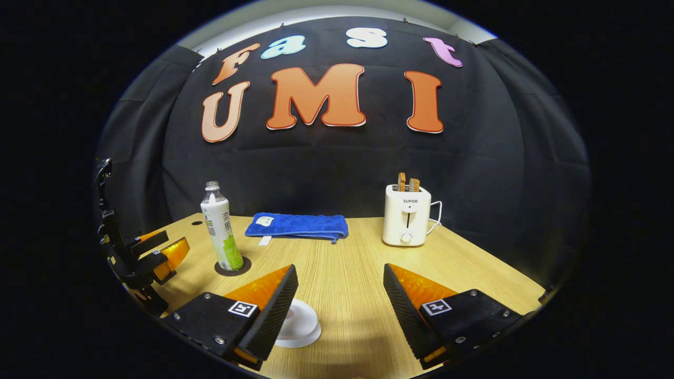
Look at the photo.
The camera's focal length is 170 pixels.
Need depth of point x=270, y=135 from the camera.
60.1 cm
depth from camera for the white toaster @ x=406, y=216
42.5 cm
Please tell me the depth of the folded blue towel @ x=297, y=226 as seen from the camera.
55.8 cm
